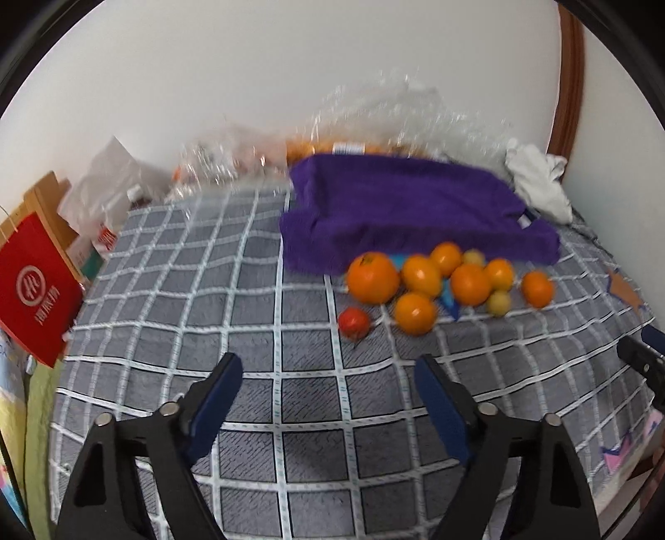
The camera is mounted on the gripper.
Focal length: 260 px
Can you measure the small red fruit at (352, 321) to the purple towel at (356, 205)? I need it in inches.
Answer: 7.1 inches
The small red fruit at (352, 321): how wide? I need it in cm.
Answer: 2.3 centimeters
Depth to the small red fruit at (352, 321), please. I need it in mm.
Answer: 178 millimeters
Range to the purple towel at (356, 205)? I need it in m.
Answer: 0.304 meters
